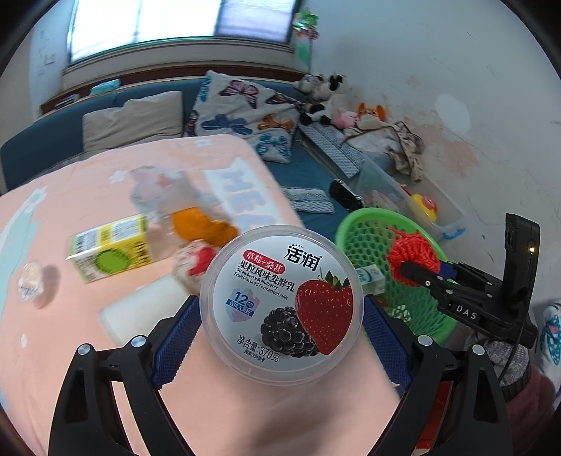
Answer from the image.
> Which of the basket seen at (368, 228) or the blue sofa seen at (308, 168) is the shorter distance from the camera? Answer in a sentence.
Out of the basket seen at (368, 228) and the blue sofa seen at (308, 168), closest to the camera is the basket.
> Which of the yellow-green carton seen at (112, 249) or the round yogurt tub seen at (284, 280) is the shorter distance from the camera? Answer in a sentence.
Out of the yellow-green carton seen at (112, 249) and the round yogurt tub seen at (284, 280), closest to the camera is the round yogurt tub.
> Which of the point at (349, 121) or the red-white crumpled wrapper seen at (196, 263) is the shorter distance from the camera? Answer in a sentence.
Out of the point at (349, 121) and the red-white crumpled wrapper seen at (196, 263), closest to the camera is the red-white crumpled wrapper seen at (196, 263).
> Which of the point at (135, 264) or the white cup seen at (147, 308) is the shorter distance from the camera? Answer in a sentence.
Out of the point at (135, 264) and the white cup seen at (147, 308), closest to the camera is the white cup seen at (147, 308).
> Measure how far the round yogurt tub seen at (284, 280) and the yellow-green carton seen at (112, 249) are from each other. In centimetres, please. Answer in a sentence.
A string stretched from the round yogurt tub seen at (284, 280) to the yellow-green carton seen at (112, 249) would measure 20.0 centimetres.
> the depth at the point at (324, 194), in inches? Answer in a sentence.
The depth of the point at (324, 194) is 36.4 inches.
